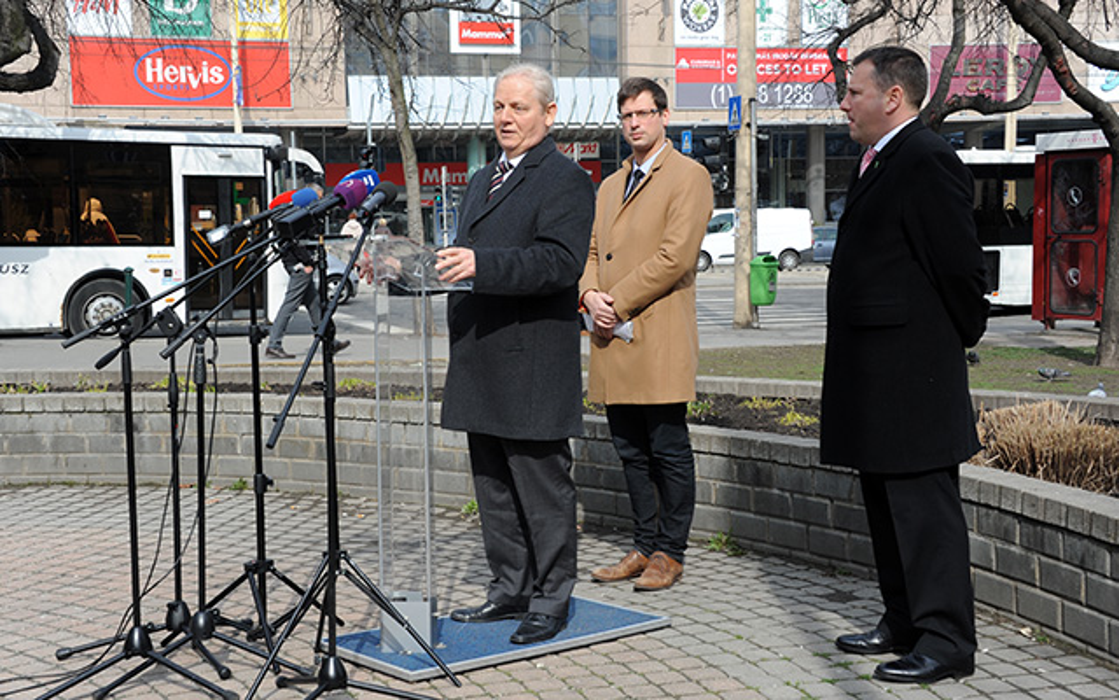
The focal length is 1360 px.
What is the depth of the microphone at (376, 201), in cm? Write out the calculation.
Edges: (358, 212), (397, 186)
True size across the view ≈ 15.1 cm
Size in pixels = √((397 − 358)² + (212 − 186)²) = 47 px
Distance from the camera = focal length × true size ÷ size in pixels = 1360 × 15.1 ÷ 47 = 436.9 cm
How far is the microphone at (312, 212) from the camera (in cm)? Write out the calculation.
Edges: (276, 233), (364, 183)
True size across the view ≈ 32.7 cm
Size in pixels = √((364 − 276)² + (233 − 183)²) = 101 px
Distance from the camera = focal length × true size ÷ size in pixels = 1360 × 32.7 ÷ 101 = 440.3 cm
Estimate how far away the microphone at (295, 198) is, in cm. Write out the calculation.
Edges: (268, 206), (321, 191)
True size across the view ≈ 18.3 cm
Size in pixels = √((321 − 268)² + (206 − 191)²) = 55 px
Distance from the camera = focal length × true size ÷ size in pixels = 1360 × 18.3 ÷ 55 = 452.5 cm
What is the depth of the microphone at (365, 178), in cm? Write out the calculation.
Edges: (337, 184), (380, 181)
True size across the view ≈ 14.5 cm
Size in pixels = √((380 − 337)² + (184 − 181)²) = 43 px
Distance from the camera = focal length × true size ÷ size in pixels = 1360 × 14.5 ÷ 43 = 458.6 cm
